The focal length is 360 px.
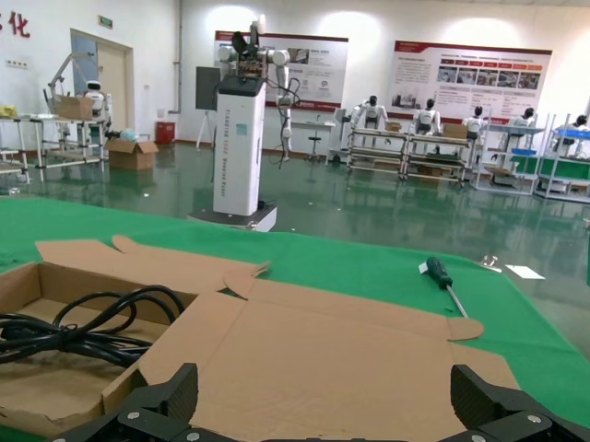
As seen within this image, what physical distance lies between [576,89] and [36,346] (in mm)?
7525

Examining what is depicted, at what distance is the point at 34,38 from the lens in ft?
15.17

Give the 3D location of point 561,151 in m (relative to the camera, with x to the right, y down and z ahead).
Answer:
(3.886, -1.054, 5.239)

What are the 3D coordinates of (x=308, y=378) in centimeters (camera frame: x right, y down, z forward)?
(1.1, 14.7, 33.9)

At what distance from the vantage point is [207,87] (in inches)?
230.13

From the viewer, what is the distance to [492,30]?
5787mm

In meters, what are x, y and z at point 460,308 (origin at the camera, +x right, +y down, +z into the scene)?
(0.257, 0.134, 0.565)

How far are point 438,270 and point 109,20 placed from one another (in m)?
6.60

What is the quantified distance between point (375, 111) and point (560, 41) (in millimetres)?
3066

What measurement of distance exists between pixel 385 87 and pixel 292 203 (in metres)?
3.36

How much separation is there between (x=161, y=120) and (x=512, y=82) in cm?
616.9

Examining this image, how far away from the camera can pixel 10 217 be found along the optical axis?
0.77 metres

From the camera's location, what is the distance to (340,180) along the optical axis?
5.54 m

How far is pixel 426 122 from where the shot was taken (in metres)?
5.87

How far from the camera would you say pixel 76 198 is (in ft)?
11.96

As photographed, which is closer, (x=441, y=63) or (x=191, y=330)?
(x=191, y=330)

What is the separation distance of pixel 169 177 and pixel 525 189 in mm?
5462

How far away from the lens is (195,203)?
3805 mm

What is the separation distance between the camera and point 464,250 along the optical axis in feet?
10.55

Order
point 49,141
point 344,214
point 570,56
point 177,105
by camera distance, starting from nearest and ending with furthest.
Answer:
point 344,214, point 49,141, point 570,56, point 177,105

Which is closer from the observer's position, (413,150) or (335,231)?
(335,231)

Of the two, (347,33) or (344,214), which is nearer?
(344,214)

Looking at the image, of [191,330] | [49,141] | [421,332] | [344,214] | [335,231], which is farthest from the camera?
[49,141]
